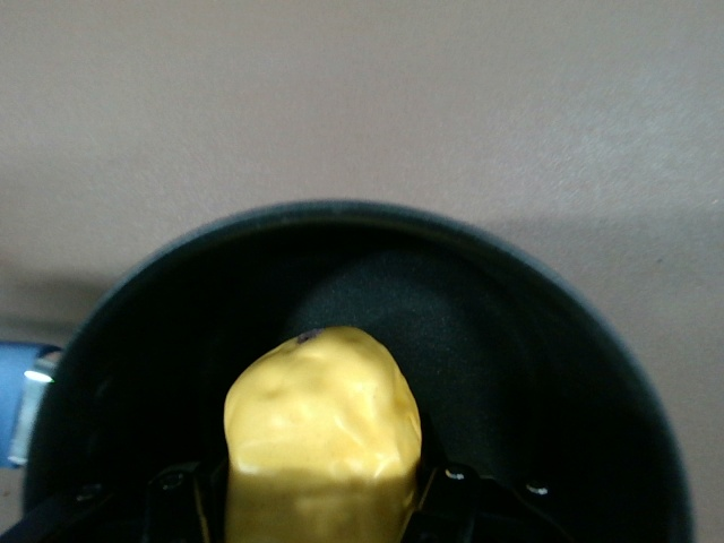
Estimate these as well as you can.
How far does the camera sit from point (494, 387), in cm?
18.3 cm or so.

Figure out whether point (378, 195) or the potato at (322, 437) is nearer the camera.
The potato at (322, 437) is closest.

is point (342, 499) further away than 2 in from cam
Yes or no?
Yes.

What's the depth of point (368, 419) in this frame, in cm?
Looks like 11.9 cm.

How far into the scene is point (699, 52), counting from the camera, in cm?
It's roughly 16.7 cm from the lens.

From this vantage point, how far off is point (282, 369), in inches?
4.9 in, roughly.

